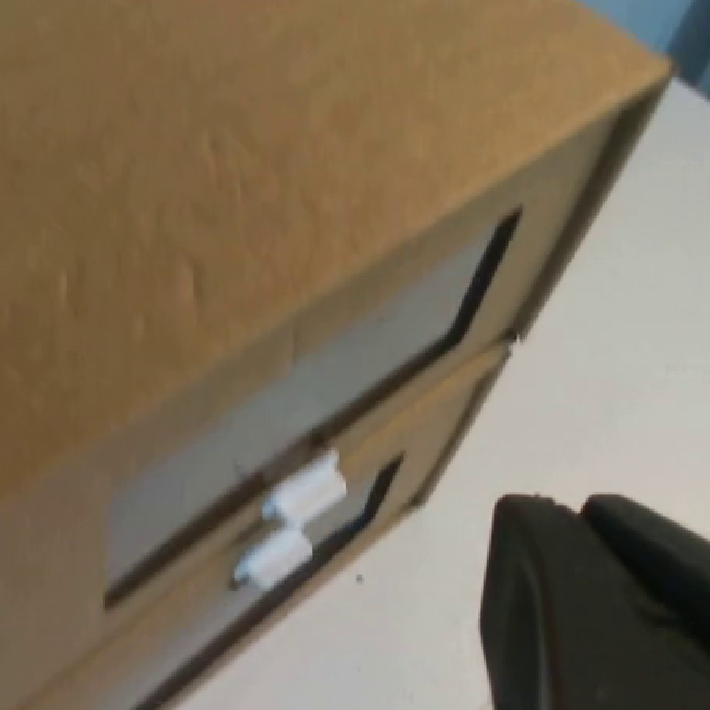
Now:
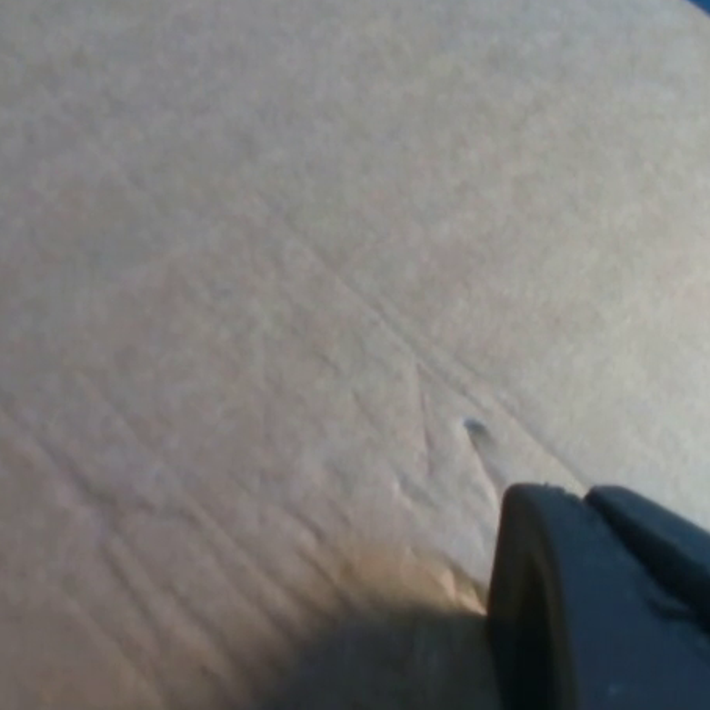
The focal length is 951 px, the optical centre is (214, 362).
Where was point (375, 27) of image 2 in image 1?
out of view
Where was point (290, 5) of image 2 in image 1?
out of view
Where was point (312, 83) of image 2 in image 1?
out of view
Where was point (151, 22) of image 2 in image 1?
out of view
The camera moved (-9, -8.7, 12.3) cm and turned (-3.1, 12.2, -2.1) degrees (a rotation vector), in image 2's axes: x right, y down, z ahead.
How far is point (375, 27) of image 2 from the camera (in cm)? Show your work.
Match in image 1: out of view, so can't triangulate
Depth ≈ 13.6 cm
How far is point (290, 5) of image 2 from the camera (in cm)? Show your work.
Match in image 1: out of view, so can't triangulate
Depth ≈ 13.2 cm
